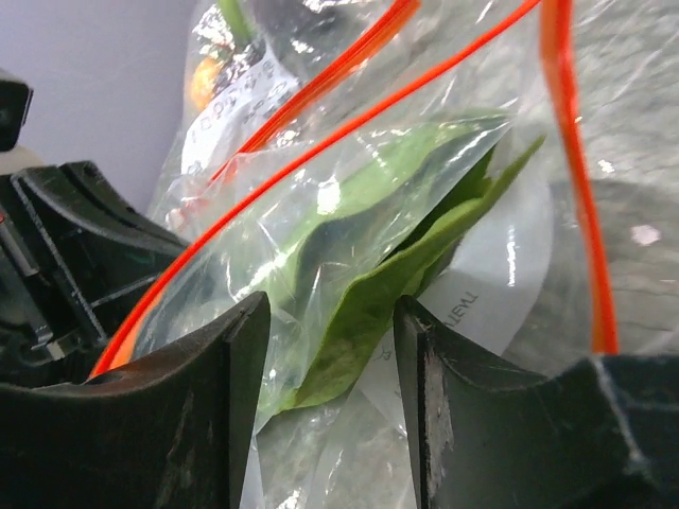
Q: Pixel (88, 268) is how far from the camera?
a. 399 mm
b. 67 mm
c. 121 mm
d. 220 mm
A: d. 220 mm
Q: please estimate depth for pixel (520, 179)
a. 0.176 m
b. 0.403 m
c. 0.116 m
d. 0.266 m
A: a. 0.176 m
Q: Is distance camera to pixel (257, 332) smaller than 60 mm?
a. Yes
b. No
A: b. No
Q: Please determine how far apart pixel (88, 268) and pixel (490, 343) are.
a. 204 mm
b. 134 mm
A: a. 204 mm
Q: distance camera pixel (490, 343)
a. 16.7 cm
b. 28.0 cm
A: a. 16.7 cm
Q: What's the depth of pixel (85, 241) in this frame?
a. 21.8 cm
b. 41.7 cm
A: a. 21.8 cm
